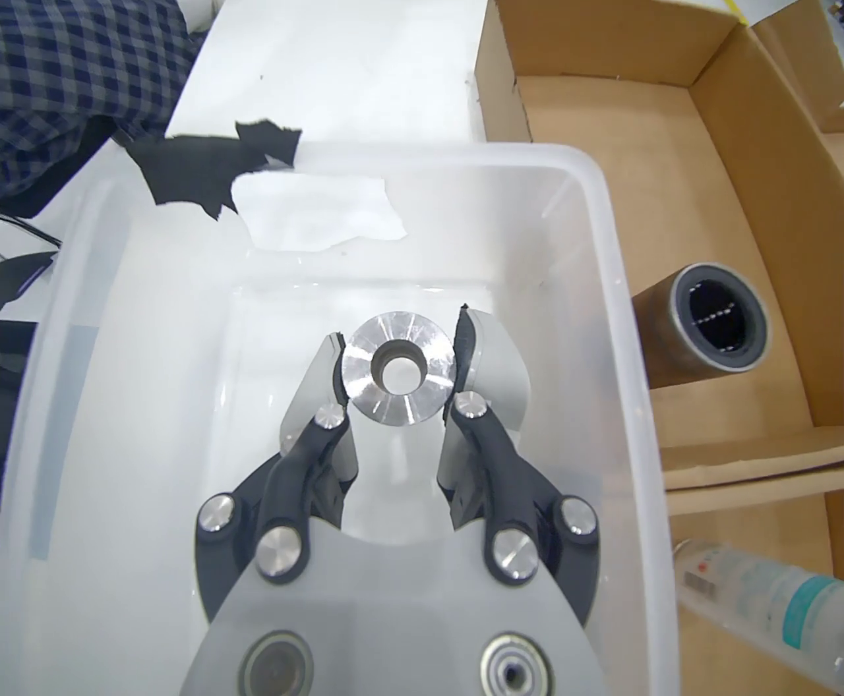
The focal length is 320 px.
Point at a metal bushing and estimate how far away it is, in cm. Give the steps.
Location: (388, 337)
Opposite edges: (398, 311), (398, 426)
Apparent span = 426 - 311 = 115 px
Real span ≈ 3.9 cm
Distance from the camera = focal length * real span / apparent span = 320 * 3.9 / 115 = 10.9 cm
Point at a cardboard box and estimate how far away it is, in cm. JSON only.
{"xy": [716, 165], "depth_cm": 23.2}
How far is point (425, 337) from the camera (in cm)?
11.0
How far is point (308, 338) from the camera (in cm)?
19.7
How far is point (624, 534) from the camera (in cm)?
9.0
